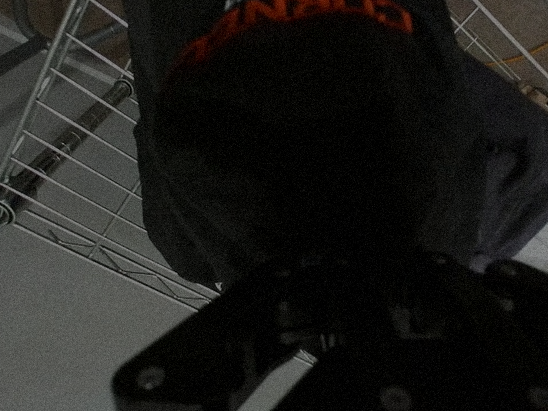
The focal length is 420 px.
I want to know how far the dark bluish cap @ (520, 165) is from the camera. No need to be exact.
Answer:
Around 19 cm
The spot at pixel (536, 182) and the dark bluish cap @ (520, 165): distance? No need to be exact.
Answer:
Around 1 cm
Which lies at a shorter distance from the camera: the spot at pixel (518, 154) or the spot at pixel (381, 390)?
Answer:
The spot at pixel (381, 390)
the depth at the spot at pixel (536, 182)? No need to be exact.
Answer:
Around 19 cm
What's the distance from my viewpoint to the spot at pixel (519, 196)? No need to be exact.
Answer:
Around 20 cm
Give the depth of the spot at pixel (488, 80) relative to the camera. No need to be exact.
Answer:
Around 20 cm
